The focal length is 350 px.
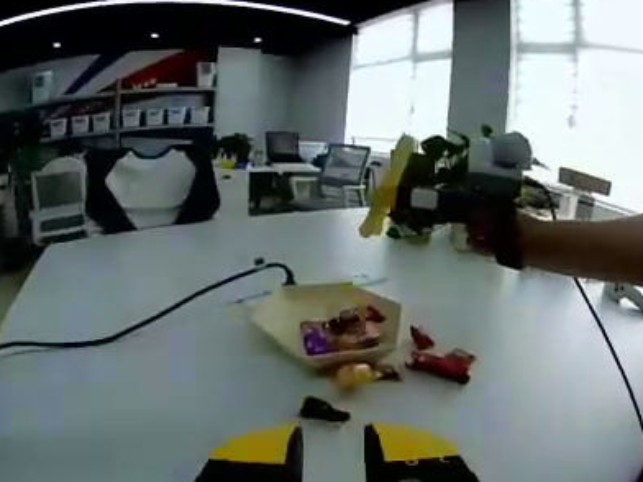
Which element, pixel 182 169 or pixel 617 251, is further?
pixel 182 169

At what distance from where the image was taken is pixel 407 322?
0.519 metres

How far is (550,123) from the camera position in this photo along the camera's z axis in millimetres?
2047

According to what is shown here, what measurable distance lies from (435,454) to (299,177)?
9.885 feet

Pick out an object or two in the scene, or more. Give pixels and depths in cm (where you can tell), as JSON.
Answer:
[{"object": "windows", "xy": [589, 81]}, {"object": "container", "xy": [323, 323], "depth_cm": 47.0}, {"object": "white table", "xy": [130, 376], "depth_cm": 34.6}]

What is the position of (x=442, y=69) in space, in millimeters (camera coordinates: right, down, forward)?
(1127, -1674, 2887)

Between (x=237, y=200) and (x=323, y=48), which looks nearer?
(x=237, y=200)

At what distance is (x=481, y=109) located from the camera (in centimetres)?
251.4

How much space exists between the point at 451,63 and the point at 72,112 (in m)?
4.750

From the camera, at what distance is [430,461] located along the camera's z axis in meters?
0.079

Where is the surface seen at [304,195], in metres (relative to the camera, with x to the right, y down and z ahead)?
(-0.156, -0.407, 3.095)

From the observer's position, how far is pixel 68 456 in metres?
0.212

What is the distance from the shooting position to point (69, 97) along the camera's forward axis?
353.4 centimetres

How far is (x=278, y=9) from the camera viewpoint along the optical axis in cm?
317.7

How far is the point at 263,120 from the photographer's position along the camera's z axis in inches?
196.96

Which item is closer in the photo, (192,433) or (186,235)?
(192,433)

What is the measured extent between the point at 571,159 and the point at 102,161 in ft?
8.878

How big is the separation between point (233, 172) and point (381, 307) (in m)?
2.571
